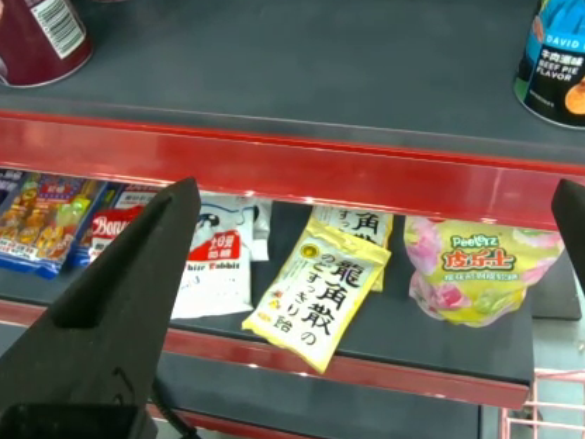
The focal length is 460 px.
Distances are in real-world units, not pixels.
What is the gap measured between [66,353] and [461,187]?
0.215 metres

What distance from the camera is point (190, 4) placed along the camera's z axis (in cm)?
35.7

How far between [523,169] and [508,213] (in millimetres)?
28

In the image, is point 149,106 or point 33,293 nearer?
point 149,106

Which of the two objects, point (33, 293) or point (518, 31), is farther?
point (33, 293)

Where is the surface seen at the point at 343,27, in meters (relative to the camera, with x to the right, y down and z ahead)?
(0.036, -0.134, 0.316)

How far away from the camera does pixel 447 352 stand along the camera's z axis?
61.4 cm

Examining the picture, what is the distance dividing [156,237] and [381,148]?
0.169m

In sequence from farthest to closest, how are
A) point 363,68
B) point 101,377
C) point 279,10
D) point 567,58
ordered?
1. point 279,10
2. point 363,68
3. point 567,58
4. point 101,377

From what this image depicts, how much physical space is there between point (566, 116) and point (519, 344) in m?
0.472

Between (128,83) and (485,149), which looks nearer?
(485,149)

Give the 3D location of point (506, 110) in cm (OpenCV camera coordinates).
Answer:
(12.1, -6.2, 24.7)

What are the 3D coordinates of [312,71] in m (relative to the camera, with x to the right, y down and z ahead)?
(0.014, -0.094, 0.289)

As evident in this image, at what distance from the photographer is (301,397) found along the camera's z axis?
0.986m

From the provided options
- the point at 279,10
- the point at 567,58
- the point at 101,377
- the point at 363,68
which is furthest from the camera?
the point at 279,10

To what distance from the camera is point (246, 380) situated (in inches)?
40.19

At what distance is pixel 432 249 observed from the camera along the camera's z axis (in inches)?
20.72

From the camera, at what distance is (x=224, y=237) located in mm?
718

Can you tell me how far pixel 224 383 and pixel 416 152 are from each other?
0.908 m

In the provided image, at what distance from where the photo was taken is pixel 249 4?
13.72 inches

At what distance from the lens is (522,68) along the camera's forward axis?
240mm

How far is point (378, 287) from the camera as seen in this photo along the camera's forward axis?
675mm

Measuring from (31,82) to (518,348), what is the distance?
0.619 m
